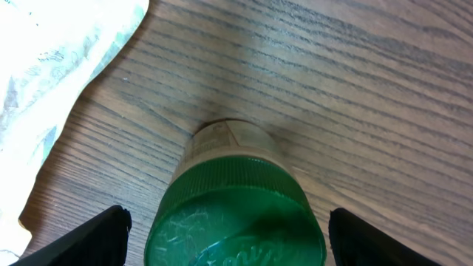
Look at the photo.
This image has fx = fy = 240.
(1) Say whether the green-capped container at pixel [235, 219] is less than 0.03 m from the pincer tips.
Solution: yes
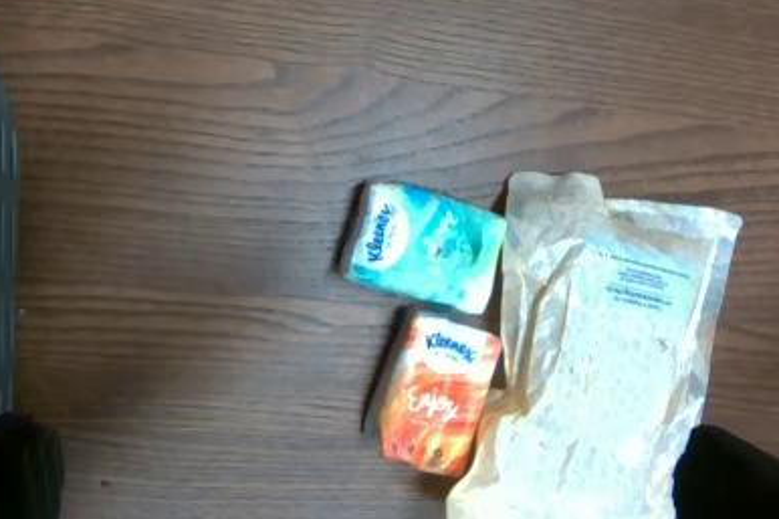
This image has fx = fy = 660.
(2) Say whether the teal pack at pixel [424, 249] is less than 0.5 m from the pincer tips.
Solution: yes
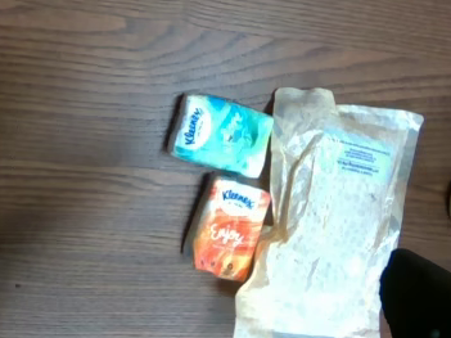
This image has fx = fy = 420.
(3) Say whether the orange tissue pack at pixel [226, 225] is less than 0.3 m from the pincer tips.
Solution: yes
